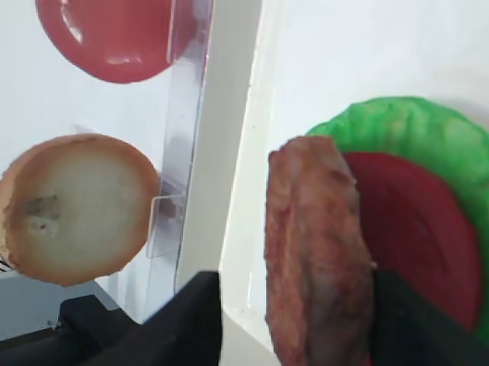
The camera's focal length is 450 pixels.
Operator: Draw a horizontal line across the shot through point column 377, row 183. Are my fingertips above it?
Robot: No.
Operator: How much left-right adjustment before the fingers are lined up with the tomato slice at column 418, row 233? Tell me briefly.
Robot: It comes to 4.1 centimetres right.
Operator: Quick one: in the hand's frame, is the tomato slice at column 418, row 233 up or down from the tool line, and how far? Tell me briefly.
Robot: Jog 0.5 centimetres up.
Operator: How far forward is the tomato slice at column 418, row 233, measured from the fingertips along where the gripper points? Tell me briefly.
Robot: That'd be 3.2 centimetres.
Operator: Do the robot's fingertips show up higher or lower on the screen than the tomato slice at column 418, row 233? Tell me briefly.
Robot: In the shot, the robot's fingertips appear lower than the tomato slice at column 418, row 233.
